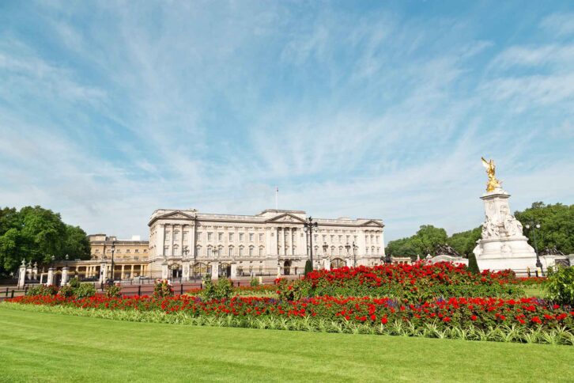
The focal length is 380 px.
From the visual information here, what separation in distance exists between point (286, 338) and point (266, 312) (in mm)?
3122

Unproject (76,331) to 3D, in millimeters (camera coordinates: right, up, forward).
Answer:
(-6034, -4019, 10969)

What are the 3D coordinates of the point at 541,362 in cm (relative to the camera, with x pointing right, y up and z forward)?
(420, -282, 630)

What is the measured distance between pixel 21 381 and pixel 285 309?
7391 mm

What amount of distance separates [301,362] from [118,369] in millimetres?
3101

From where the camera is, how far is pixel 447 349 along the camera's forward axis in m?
7.43

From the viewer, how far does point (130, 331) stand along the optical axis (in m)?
10.9

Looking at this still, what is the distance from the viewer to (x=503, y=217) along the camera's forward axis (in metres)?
36.2

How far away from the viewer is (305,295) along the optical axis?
18109mm

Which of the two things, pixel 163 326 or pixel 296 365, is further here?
pixel 163 326

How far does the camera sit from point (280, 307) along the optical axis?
12008 millimetres

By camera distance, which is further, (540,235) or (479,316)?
(540,235)

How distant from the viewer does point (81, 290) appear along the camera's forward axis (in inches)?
763

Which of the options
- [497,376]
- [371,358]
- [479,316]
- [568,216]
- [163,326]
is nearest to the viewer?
[497,376]

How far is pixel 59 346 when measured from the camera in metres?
8.88

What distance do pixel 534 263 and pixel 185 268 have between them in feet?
153

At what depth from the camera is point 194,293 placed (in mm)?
26891

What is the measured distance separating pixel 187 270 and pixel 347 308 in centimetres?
5258

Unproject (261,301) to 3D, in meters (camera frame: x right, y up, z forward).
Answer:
(-0.88, -3.74, 13.08)

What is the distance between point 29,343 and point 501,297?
16.8 metres

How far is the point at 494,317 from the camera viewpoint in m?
9.12

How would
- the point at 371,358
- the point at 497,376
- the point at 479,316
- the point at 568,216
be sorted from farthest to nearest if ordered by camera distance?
the point at 568,216 > the point at 479,316 > the point at 371,358 > the point at 497,376
